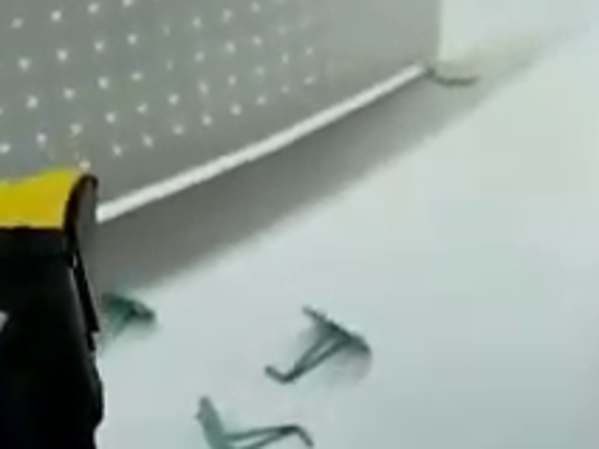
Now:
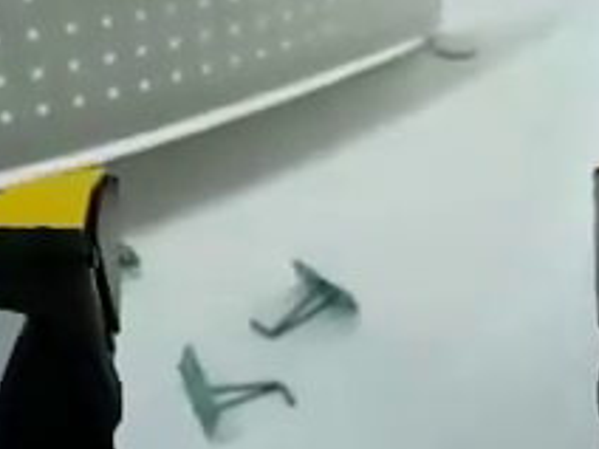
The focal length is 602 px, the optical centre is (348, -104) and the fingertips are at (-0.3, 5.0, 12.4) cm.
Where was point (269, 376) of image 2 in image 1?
[286, 421]
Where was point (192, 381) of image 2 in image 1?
[211, 429]
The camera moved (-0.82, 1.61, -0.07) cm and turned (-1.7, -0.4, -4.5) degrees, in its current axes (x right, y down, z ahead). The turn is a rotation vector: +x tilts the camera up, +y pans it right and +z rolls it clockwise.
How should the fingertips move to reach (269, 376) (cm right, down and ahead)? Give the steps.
In image 1: (286, 421)
Lens distortion: too large to triangulate
Depth by eye: about 20.1 cm
Right of the camera: about -3.5 cm
Down from the camera: about 21.2 cm
From the fingertips = (right, down, depth) - fingertips = (-3.5, 21.2, 20.1) - (-0.3, 5.0, 12.4) = (-3.2, 16.2, 7.7) cm
Between the fingers? no
